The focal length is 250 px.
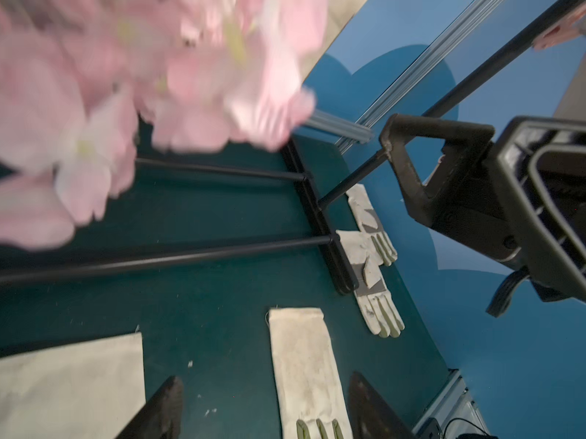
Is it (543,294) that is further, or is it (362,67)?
(362,67)

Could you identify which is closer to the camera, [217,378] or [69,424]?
[69,424]

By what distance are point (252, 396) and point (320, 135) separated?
658 millimetres

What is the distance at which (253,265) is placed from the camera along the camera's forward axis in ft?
1.398

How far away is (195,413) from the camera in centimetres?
27.2

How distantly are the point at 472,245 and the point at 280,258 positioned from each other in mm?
340

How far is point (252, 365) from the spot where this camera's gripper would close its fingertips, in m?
0.296

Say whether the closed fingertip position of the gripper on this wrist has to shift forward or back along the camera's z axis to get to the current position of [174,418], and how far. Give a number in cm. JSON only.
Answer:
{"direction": "back", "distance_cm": 2.4}

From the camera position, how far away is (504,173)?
0.148 meters

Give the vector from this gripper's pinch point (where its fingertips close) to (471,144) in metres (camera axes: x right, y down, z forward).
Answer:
(0.123, -0.101, 0.084)

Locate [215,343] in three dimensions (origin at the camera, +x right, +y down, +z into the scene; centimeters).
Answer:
(-11.0, 16.3, 32.5)

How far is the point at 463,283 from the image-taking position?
2.238ft

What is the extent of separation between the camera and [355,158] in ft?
2.811

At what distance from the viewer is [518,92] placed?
0.608m

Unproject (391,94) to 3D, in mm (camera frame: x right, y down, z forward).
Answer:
(276, -336, 780)

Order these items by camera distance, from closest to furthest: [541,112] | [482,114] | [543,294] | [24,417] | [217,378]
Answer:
[543,294], [24,417], [217,378], [541,112], [482,114]

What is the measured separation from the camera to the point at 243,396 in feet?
1.037

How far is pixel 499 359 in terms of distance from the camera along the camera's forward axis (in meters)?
0.639

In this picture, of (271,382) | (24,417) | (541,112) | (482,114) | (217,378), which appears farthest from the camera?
(482,114)

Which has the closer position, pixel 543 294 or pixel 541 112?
pixel 543 294

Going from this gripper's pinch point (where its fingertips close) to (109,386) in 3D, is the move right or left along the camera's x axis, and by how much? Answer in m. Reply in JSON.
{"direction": "left", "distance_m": 0.188}

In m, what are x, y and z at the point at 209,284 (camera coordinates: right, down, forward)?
(-0.130, 0.094, 0.359)

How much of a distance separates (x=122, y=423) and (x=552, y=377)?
2.730 ft

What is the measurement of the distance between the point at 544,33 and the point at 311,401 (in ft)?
1.779

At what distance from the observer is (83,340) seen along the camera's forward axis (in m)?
0.237

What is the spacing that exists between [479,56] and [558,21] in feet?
1.178

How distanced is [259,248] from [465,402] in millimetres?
660
